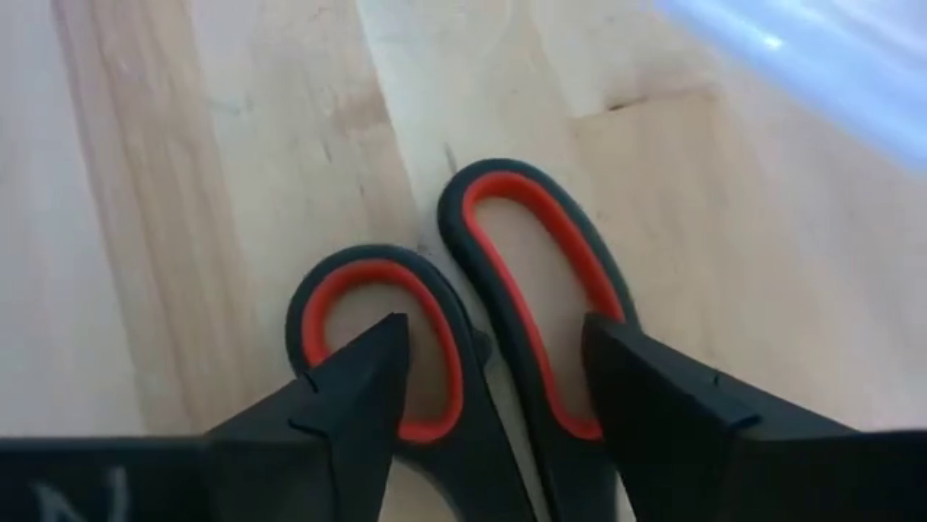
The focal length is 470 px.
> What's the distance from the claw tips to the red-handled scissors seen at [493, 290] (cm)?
1.8cm
